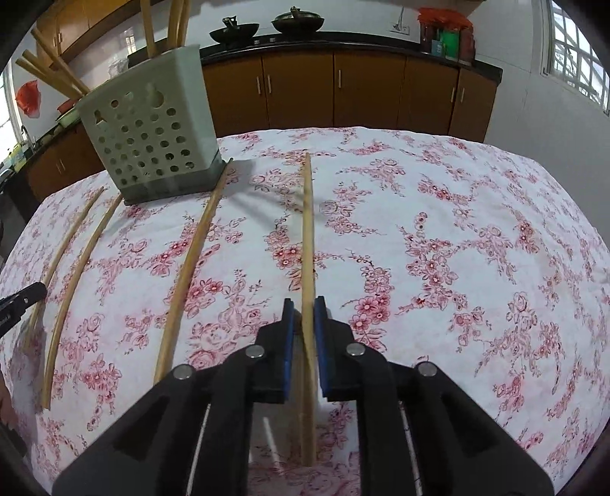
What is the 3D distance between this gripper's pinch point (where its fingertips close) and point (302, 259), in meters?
0.040

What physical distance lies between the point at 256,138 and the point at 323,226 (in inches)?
7.66

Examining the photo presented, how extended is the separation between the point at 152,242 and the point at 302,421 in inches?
7.14

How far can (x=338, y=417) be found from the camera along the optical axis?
0.093 metres

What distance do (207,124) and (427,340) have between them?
25.2cm

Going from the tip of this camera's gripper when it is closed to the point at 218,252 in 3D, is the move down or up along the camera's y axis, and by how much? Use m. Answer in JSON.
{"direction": "up", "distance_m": 0.034}

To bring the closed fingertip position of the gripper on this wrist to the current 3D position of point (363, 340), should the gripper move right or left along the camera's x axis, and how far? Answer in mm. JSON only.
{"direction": "right", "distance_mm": 32}

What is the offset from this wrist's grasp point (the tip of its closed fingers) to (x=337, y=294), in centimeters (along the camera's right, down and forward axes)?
(2.0, -0.9, 1.0)

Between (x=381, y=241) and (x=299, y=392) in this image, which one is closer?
(x=299, y=392)

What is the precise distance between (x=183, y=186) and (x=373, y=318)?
0.213 meters

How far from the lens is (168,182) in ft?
0.679

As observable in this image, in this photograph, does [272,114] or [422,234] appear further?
[272,114]

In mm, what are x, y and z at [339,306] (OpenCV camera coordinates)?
(21, 34, 134)

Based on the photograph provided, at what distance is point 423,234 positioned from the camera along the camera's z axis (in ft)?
0.557

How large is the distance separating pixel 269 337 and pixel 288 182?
16.5 cm

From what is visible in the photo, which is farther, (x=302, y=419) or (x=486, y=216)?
(x=486, y=216)

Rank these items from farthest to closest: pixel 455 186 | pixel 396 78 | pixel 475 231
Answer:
pixel 396 78
pixel 455 186
pixel 475 231

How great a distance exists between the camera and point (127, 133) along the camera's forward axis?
15.4 centimetres

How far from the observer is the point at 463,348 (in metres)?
0.107

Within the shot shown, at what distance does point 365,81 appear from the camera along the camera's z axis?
1034 mm

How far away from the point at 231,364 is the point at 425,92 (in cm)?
157.8

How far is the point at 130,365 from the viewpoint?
0.107 meters

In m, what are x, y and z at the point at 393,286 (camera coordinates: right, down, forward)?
(0.057, 0.024, 0.141)

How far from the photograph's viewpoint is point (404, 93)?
1067 mm

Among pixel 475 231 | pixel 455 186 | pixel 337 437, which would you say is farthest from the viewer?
pixel 455 186

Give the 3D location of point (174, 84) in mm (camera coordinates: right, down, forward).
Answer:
(-102, -130, 130)

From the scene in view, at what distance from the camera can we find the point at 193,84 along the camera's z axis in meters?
0.149
